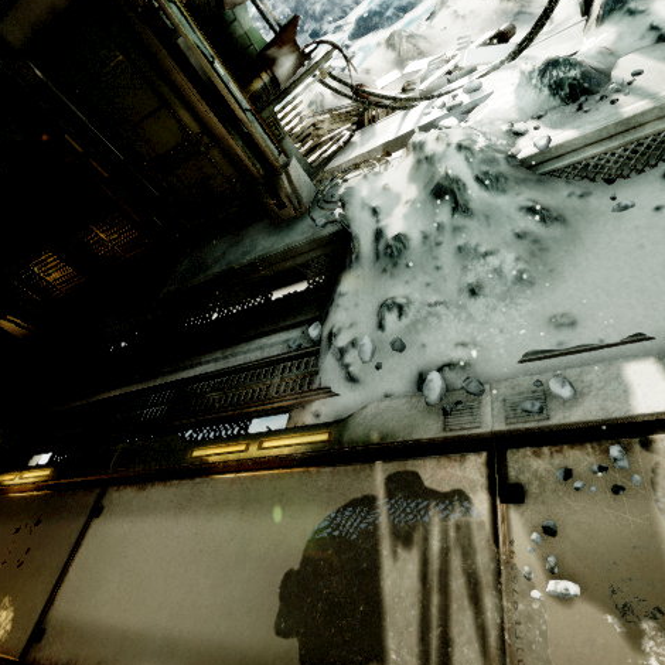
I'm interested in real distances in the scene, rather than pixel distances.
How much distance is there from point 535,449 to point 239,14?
4.40 m

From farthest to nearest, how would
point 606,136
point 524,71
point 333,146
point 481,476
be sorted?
point 333,146
point 524,71
point 606,136
point 481,476

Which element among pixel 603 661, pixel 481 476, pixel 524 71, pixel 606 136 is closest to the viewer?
pixel 603 661

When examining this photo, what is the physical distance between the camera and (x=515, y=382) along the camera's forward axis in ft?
8.58

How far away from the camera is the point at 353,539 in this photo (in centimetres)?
261

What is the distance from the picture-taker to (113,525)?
3852mm

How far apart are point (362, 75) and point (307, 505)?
6358mm

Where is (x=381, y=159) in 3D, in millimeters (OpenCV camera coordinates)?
(474, -1664, 4343)

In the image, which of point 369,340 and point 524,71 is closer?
point 369,340

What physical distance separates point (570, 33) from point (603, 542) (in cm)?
415

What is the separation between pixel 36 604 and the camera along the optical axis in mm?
3759

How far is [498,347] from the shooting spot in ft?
9.27

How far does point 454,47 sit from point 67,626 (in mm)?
7635

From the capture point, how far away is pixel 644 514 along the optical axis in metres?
1.95

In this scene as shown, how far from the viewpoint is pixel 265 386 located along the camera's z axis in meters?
3.88

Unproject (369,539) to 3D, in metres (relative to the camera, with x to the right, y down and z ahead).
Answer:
(0.21, 1.17, 2.55)

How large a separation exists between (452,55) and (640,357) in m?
4.22

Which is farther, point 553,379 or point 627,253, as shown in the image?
point 627,253

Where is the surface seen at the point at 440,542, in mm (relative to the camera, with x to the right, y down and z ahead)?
(563, 1087, 2336)

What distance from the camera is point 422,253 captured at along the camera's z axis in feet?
11.0

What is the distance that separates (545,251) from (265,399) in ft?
7.79

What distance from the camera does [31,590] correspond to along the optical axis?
3.90 m

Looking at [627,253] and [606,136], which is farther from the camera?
[606,136]
